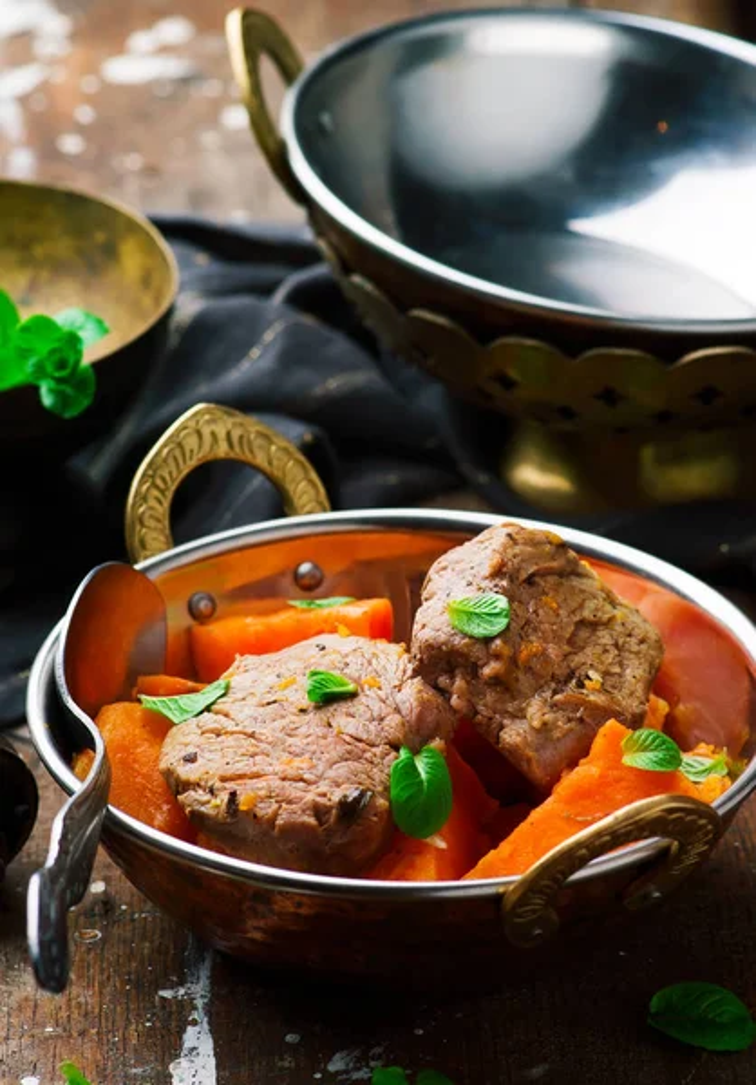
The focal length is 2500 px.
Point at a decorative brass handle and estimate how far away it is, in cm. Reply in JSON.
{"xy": [606, 838], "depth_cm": 54.3}
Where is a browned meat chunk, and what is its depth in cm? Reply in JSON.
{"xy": [302, 756], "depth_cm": 59.1}
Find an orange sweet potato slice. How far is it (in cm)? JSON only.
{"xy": [585, 803], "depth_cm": 58.2}
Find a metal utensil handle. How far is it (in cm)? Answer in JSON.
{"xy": [66, 876], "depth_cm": 53.2}
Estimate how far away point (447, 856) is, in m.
0.583
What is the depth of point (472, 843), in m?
0.598
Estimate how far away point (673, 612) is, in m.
0.664
